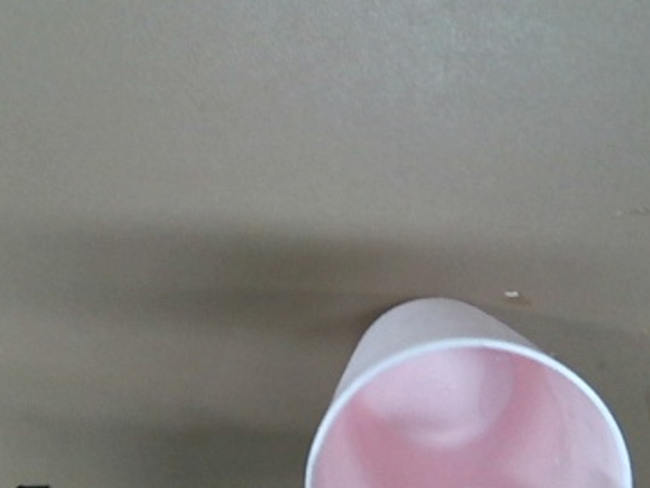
Judging by eye, the spot at (139, 83) is 23.1 centimetres from the camera.
The depth of the cup at (467, 465) is 23.4 centimetres.
The spot at (40, 377) is at a depth of 25.0 centimetres.
The range from the camera to the spot at (433, 283) is 23.9 centimetres.
